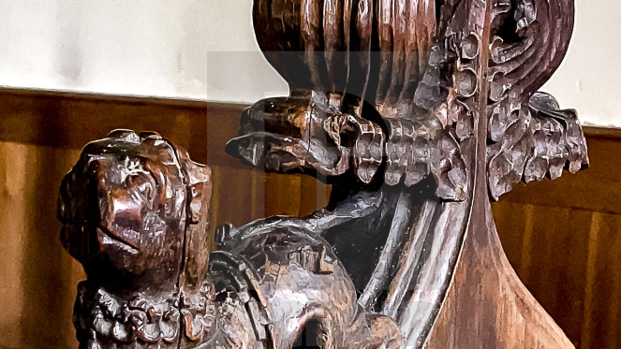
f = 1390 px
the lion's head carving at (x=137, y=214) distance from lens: 596 mm
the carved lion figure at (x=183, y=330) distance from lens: 628 mm
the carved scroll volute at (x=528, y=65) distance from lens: 856 mm
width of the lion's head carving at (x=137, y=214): 75 mm
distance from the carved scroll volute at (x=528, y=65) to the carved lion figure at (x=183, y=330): 325 mm
